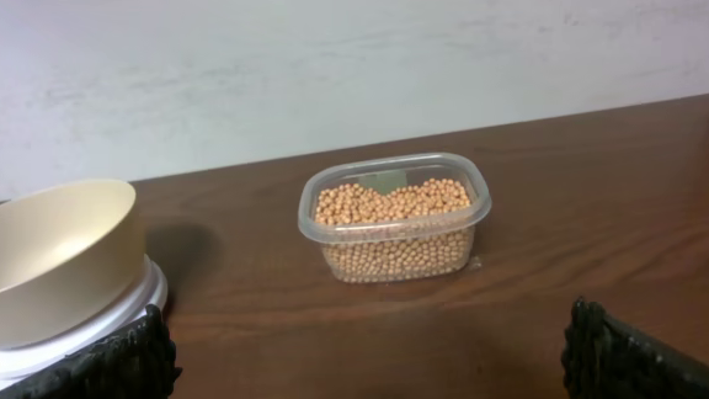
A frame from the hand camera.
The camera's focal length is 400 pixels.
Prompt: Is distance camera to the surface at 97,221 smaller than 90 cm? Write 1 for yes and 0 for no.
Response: 1

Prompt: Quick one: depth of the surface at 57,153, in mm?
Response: 604 mm.

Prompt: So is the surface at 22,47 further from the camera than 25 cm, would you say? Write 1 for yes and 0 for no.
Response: 1

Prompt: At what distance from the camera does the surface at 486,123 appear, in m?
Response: 0.610 m.

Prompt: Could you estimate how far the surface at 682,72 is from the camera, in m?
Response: 0.582 m.

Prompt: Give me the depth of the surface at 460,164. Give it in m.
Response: 0.370 m.

